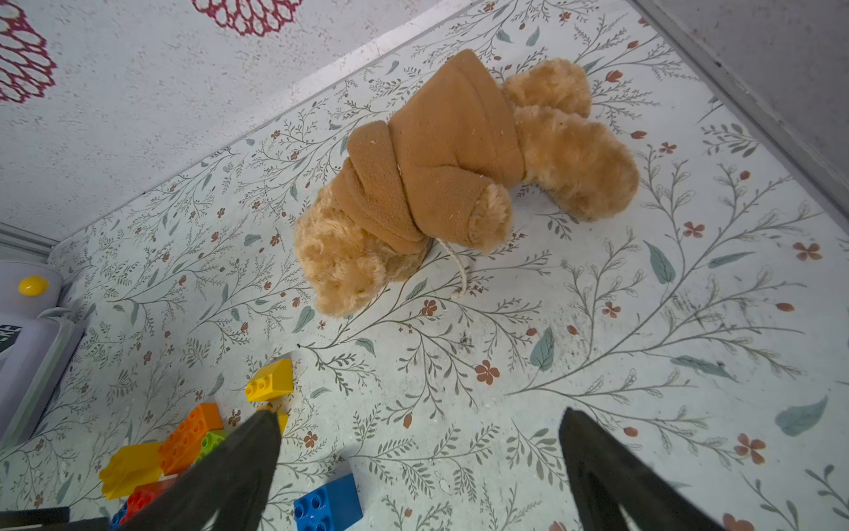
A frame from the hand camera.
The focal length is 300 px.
Query: In this frame rotated by 180 degrees, is the small blue brick located at (328, 509) to the right or left of the brown plush toy located at (476, 137)?
Result: right
Query: To help a person at the camera spot the brown plush toy located at (476, 137), should I tell them it's left or right of the small blue brick located at (328, 509)?
Result: right
